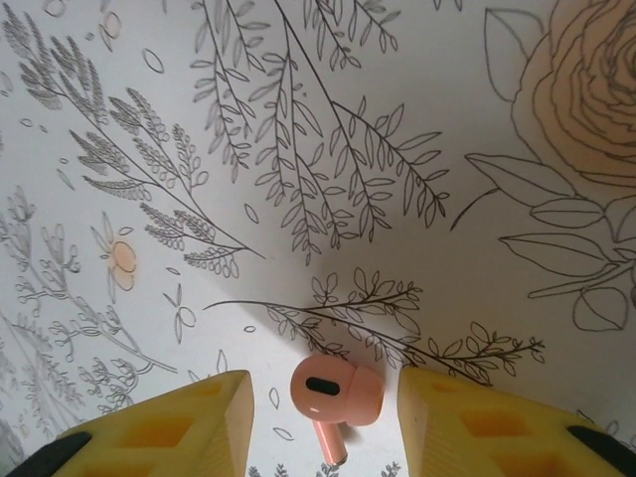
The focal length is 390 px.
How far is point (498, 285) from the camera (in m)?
0.078
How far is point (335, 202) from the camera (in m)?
0.089
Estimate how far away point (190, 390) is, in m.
0.079
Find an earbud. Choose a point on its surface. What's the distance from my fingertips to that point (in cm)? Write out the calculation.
Where the fingertips would meet: pixel (325, 386), depth ≈ 9.3 cm
Earbud: pixel (334, 392), depth ≈ 8.8 cm
Ahead = object depth - fingertip depth = 8.8 - 9.3 = -0.5 cm
Right of the fingertips ≈ 0.2 cm
Down from the fingertips ≈ 0.0 cm
Total distance = √(ahead² + right² + down²) = √((-0.5)² + 0.2² + 0.0²) = 0.5 cm
